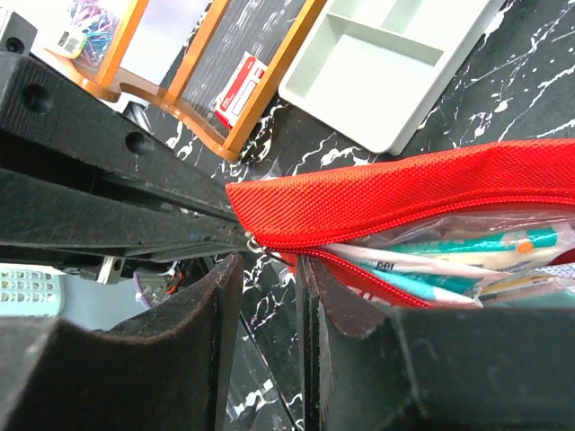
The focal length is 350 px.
Input: Straight-line distance, the spot at (209, 338) to the spot at (101, 38)? Use cm.
Output: 34.4
Input: Work out how far the spot at (209, 338) is from the camera's viewpoint. Use cm.
Output: 8.0
Input: is the spot at (260, 98) behind the spot at (23, 346) depth-wise
Output: yep
Input: Find the depth of the spot at (172, 267). Use cm.
Output: 44.5
Input: Estimate the camera's range to the spot at (153, 328). Use cm.
Output: 6.8
Input: Quick one: depth of the spot at (101, 38)? Use cm.
Output: 32.0
Input: What distance separates the spot at (276, 120) from the camera? Use cm.
Output: 39.7
Input: dist the spot at (260, 98) to the spot at (276, 120)? Use cm.
Output: 2.9
